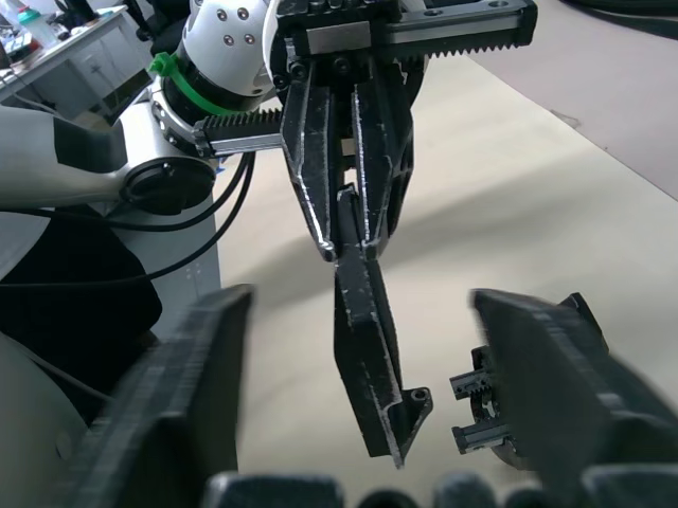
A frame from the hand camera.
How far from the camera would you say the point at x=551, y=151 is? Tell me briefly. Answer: Close to 0.39 m.
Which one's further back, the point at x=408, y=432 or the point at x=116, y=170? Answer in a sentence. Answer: That would be the point at x=116, y=170.
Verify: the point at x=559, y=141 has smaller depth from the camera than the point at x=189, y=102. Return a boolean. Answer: false
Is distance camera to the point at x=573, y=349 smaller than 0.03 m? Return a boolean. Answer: false
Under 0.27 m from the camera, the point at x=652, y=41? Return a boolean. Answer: false
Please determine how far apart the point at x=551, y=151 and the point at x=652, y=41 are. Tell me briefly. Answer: 0.21 m or so.
